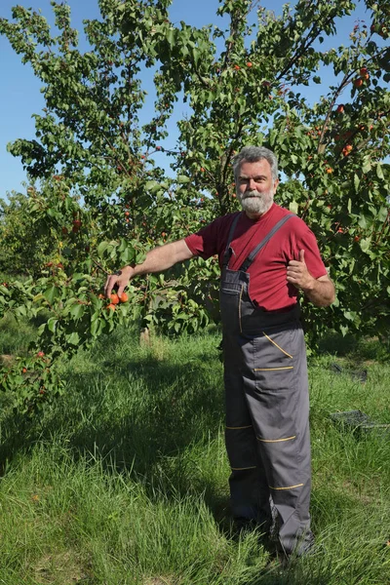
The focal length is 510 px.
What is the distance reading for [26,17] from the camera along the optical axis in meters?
6.84

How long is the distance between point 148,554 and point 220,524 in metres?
0.51

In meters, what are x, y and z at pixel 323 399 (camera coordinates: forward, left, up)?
(4.61, -1.16, -0.97)

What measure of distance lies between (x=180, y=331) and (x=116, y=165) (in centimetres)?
439

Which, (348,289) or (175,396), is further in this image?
(175,396)

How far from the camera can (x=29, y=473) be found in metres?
3.18

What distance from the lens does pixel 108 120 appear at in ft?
21.8

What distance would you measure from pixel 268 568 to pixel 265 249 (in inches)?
59.1

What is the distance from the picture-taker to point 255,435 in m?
2.52

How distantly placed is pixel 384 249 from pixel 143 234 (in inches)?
72.1

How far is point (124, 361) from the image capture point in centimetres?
724

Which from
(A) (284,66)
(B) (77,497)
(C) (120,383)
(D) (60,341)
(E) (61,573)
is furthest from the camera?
(C) (120,383)

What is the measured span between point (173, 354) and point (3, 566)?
202 inches

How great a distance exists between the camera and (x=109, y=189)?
558 centimetres

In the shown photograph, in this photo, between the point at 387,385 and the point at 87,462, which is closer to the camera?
the point at 87,462

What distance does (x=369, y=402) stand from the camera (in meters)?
4.83

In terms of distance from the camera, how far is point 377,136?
3197mm

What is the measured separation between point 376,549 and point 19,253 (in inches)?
592

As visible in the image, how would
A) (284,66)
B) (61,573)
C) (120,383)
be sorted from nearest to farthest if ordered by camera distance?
(61,573) → (284,66) → (120,383)

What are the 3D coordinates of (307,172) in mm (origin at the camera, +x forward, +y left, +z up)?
(3115, -690, 738)

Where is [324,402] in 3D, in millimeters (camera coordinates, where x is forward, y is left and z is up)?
(4543, -1155, -980)

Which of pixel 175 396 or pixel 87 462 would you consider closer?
pixel 87 462

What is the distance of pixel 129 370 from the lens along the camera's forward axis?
21.6 feet
